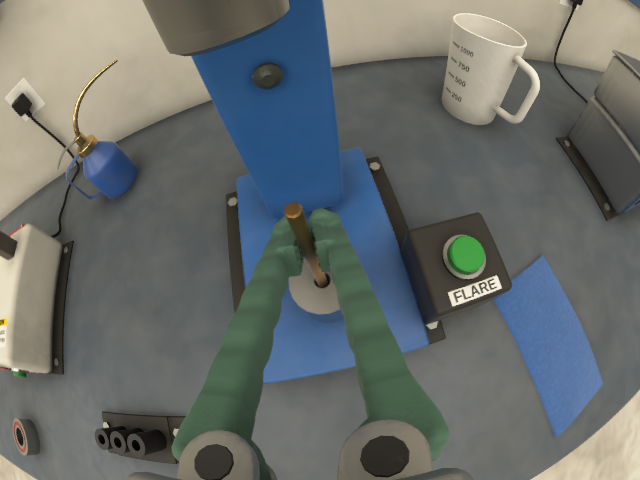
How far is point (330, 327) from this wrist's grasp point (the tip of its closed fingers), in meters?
0.112

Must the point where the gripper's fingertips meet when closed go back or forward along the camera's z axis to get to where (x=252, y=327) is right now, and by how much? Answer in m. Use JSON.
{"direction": "back", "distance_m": 0.087}

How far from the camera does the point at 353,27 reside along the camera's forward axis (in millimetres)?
391

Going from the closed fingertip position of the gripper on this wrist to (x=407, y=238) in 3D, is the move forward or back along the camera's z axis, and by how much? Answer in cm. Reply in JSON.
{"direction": "forward", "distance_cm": 6.3}

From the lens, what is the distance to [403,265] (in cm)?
26.1

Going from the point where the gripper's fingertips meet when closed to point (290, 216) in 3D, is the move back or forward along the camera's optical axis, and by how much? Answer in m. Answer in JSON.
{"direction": "back", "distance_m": 0.058}

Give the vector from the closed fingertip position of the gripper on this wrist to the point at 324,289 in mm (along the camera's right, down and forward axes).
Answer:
(10, 43, 36)

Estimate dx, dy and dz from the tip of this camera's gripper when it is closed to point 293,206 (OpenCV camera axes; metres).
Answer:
(-0.004, -0.009, -0.057)

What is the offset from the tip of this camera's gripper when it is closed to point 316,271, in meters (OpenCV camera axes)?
(0.005, 0.026, 0.006)

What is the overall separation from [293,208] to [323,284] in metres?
0.106

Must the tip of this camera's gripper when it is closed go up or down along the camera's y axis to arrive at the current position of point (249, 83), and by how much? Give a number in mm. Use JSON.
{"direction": "up", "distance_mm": 89}

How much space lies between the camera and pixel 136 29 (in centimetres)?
29.0

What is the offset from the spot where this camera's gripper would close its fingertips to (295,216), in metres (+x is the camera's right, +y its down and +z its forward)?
(-0.003, -0.004, -0.058)

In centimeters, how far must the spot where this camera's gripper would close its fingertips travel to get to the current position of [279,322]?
11.8

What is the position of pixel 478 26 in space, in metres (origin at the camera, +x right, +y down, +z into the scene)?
(0.243, -0.327, 0.291)

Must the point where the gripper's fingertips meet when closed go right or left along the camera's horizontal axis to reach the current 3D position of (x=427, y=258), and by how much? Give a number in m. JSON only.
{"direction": "right", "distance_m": 0.096}

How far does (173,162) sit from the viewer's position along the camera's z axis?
408 mm

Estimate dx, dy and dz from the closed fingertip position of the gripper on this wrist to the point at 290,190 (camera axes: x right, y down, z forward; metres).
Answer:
(-0.020, -0.040, 0.079)
